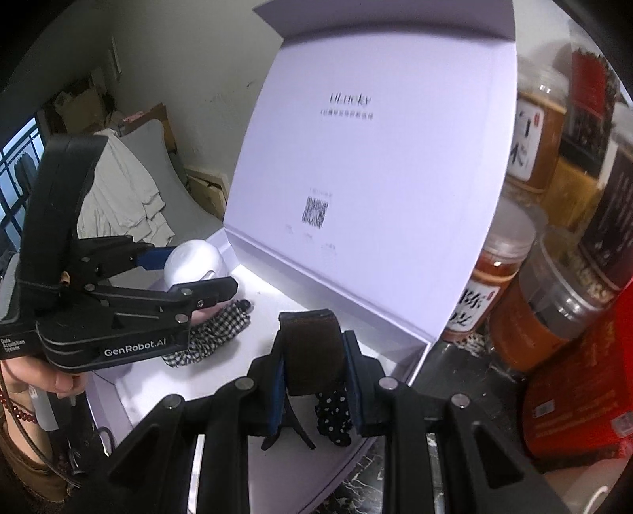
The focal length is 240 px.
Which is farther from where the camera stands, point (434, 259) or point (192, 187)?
point (192, 187)

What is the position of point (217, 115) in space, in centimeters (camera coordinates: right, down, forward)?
(-26.1, -42.8, 51.6)

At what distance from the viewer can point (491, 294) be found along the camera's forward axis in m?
0.13

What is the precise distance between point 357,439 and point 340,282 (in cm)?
11.4

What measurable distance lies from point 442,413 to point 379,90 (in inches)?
7.16

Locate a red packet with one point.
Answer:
(582, 388)

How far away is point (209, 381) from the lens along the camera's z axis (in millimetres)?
188

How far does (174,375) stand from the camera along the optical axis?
192 millimetres

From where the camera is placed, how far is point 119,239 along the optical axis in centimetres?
15.3

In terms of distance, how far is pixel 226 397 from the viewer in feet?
0.22

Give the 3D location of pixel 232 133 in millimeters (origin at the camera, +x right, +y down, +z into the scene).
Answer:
(-211, -363, 525)

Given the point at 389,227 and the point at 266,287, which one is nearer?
the point at 389,227

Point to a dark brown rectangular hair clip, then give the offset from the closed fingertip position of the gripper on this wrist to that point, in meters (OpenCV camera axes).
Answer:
(313, 356), offset (-0.002, -0.002, -0.031)

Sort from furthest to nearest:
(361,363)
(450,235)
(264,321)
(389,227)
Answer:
1. (264,321)
2. (389,227)
3. (450,235)
4. (361,363)

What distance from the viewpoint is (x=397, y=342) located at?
15.7 cm

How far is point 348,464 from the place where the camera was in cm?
10.2

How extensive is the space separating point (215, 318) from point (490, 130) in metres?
0.25

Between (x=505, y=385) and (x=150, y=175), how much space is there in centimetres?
97.0

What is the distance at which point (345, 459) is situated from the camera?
0.13 meters
